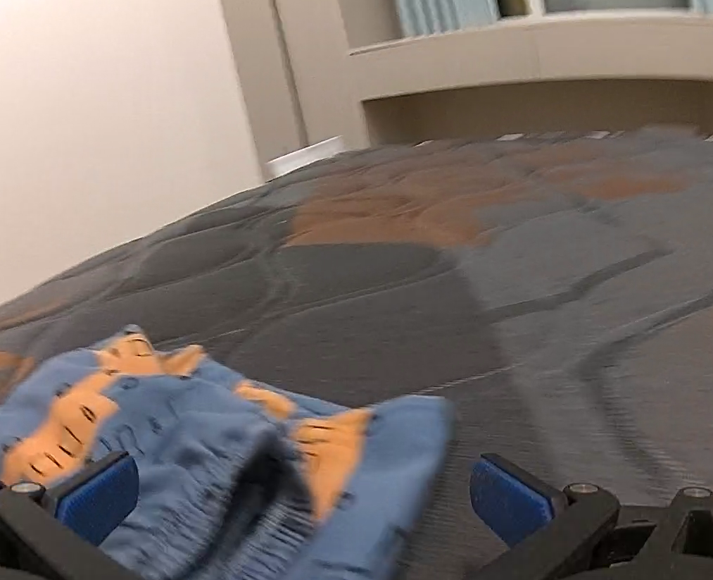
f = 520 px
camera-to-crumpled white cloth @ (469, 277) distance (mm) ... not visible
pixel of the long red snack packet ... no long red snack packet in this image
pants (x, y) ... (229, 463)
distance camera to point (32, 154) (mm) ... 1407
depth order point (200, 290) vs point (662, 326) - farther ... point (200, 290)
